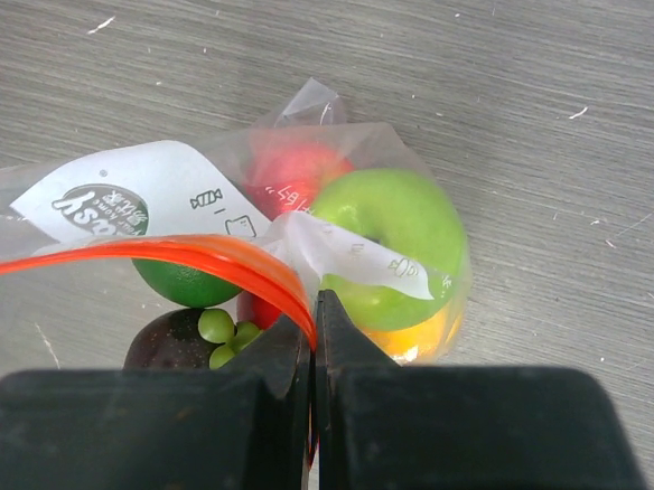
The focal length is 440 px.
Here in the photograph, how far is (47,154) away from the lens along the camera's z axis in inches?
13.40

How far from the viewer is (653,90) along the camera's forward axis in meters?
0.28

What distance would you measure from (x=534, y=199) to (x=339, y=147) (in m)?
0.14

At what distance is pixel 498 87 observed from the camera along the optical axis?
11.39 inches

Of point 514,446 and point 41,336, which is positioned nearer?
point 514,446

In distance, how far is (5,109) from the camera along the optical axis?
1.116 feet

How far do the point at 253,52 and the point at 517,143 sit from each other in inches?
7.56

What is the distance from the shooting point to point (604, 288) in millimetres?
298

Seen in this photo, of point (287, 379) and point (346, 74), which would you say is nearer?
point (287, 379)

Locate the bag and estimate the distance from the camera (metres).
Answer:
(306,110), 0.307 metres

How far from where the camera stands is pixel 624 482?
0.03 m

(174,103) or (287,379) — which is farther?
(174,103)

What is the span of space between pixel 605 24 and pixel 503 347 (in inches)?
8.69

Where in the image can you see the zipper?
(194, 256)

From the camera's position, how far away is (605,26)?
27.6cm

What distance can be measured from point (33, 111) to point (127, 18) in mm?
106

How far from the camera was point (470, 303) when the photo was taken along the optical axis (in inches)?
12.26

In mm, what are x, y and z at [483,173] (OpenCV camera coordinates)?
(106, -48, 298)

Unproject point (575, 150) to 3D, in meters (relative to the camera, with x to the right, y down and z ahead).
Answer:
(0.163, -0.062, 0.288)
